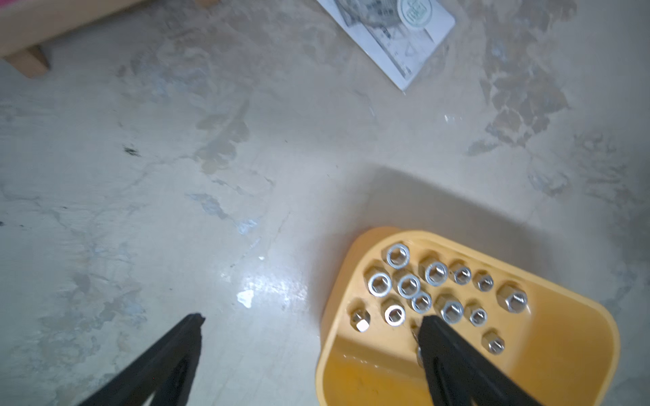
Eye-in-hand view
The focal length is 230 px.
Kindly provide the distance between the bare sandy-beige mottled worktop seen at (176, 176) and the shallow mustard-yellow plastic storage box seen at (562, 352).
Approx. 0.406 m.

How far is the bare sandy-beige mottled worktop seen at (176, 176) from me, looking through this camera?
Approx. 0.210 m.

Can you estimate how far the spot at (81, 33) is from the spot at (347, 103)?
Approx. 0.233 m.

